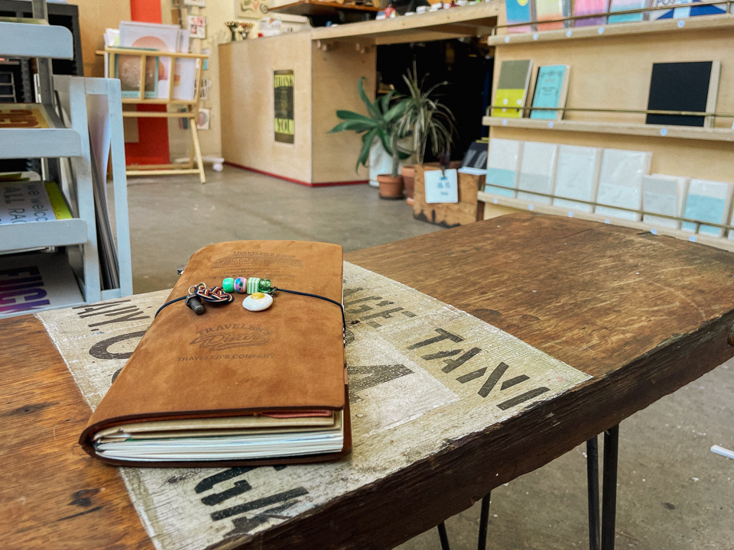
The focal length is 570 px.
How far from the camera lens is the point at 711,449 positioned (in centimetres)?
131

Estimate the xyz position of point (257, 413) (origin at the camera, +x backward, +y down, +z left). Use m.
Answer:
(-0.41, 0.10, 0.08)

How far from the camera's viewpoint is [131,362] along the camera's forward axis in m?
0.47

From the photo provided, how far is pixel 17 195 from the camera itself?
1208 millimetres

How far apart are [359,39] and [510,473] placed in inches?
171

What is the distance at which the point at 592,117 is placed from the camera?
2358 mm

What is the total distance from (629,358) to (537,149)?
211cm

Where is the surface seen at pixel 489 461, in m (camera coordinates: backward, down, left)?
(-0.49, 0.16, -0.11)

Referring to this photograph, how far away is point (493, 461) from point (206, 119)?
6.09 metres

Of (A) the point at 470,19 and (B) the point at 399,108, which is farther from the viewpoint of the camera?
(B) the point at 399,108

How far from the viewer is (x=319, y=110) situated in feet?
14.7

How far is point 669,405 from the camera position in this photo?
1.49m

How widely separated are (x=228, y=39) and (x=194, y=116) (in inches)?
67.1

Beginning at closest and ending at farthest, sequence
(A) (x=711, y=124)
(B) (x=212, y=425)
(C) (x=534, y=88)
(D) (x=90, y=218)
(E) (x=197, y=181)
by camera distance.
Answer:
(B) (x=212, y=425) < (D) (x=90, y=218) < (A) (x=711, y=124) < (C) (x=534, y=88) < (E) (x=197, y=181)

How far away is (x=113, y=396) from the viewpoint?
1.38 ft

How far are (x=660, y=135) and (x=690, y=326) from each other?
1634 mm

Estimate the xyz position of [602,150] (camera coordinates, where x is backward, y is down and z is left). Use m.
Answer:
(-2.29, -0.51, -0.95)

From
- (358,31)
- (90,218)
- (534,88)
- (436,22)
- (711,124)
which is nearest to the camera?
(90,218)

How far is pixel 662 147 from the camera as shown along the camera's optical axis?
2.14 m

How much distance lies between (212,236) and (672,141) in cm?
213

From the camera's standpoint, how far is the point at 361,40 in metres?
4.43

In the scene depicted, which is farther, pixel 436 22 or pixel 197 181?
pixel 197 181

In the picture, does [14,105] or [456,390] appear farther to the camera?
[14,105]
